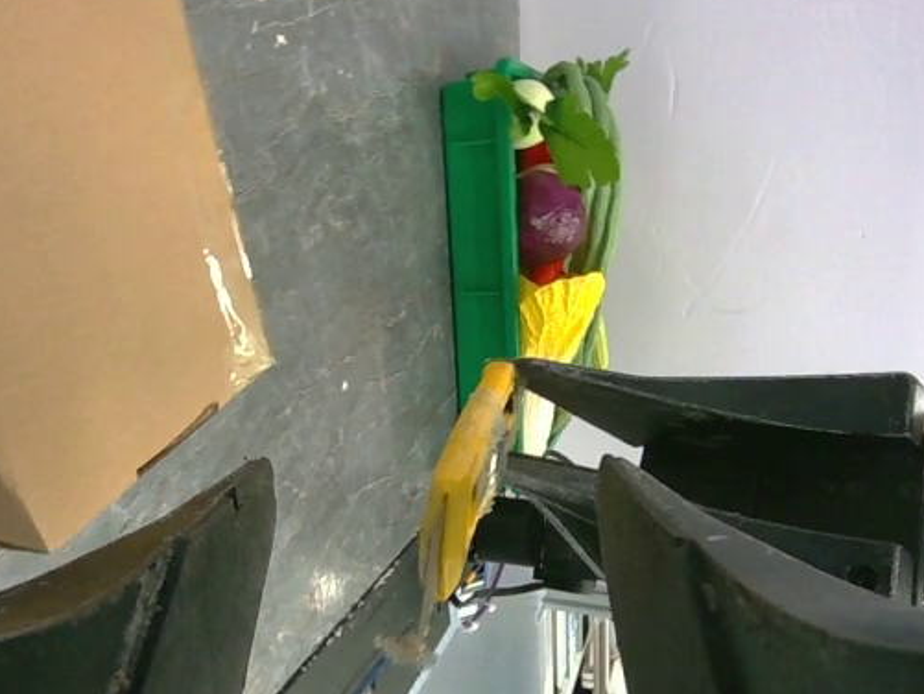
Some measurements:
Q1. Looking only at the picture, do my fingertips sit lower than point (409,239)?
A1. Yes

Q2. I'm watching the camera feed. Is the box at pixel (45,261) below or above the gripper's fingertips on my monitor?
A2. Above

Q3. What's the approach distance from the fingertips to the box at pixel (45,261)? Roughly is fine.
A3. Roughly 86 mm

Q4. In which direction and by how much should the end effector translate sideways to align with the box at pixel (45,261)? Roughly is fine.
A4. Left: 118 mm

